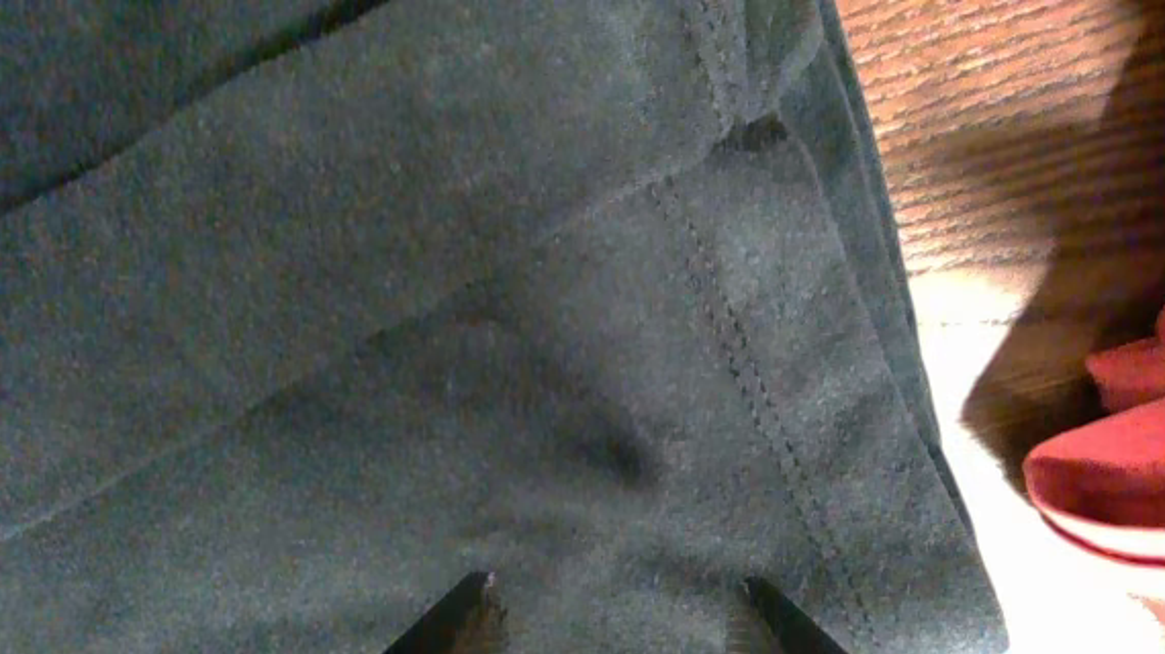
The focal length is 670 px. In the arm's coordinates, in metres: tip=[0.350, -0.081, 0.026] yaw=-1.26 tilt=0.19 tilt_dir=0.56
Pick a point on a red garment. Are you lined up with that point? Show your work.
Red garment: pixel (1153, 481)
Going straight down, the gripper lands at: (621, 507)
Gap right in the picture ≈ 0.083 m
Gap up in the picture ≈ 0.015 m
Picture right, in the arm's axes = (cos(yaw), sin(yaw)) = (cos(-1.26), sin(-1.26)) = (0.306, -0.952)
Picture up, in the arm's axes = (-sin(yaw), cos(yaw)) = (0.952, 0.306)
Move = gap right × picture right + gap up × picture up = 0.083 × (0.306, -0.952) + 0.015 × (0.952, 0.306) = (0.040, -0.074) m
Target = tip + move = (0.350, -0.081) + (0.040, -0.074) = (0.390, -0.155) m
Distance to move = √(0.040² + (-0.074)²) = 0.084 m
Lined up (within 0.02 m)? 0.084 ≥ 0.02, so no
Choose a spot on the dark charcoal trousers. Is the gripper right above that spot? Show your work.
Dark charcoal trousers: pixel (440, 299)
Going straight down, the gripper lands at: (621, 507)
Gap right in the picture ≈ -0.034 m
Gap up in the picture ≈ 0.039 m
Picture right, in the arm's axes = (cos(yaw), sin(yaw)) = (cos(-1.26), sin(-1.26)) = (0.306, -0.952)
Picture up, in the arm's axes = (-sin(yaw), cos(yaw)) = (0.952, 0.306)
Move = gap right × picture right + gap up × picture up = -0.034 × (0.306, -0.952) + 0.039 × (0.952, 0.306) = (0.027, 0.044) m
Target = tip + move = (0.350, -0.081) + (0.027, 0.044) = (0.377, -0.037) m
Distance to move = √(0.027² + 0.044²) = 0.052 m
Lined up (within 0.02 m)? 0.052 ≥ 0.02, so no
